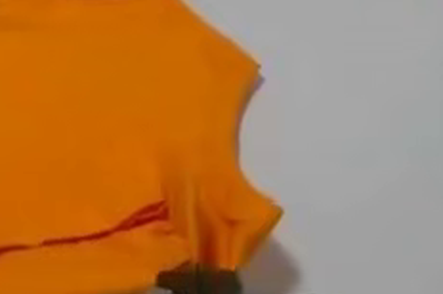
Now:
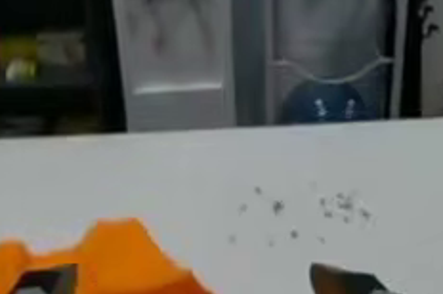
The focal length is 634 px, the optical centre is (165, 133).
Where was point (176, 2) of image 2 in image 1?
out of view
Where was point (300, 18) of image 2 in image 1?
out of view
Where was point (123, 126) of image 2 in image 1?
out of view
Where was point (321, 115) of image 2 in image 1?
out of view
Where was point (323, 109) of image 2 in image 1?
out of view
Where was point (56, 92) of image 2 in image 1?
out of view
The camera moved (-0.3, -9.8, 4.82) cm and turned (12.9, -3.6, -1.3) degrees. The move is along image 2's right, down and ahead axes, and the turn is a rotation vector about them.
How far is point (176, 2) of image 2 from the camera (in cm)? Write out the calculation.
Same point in image 1: out of view, so can't triangulate
Depth by eye ≈ 155.9 cm
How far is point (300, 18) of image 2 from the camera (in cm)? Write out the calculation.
Same point in image 1: out of view, so can't triangulate
Depth by eye ≈ 189.3 cm
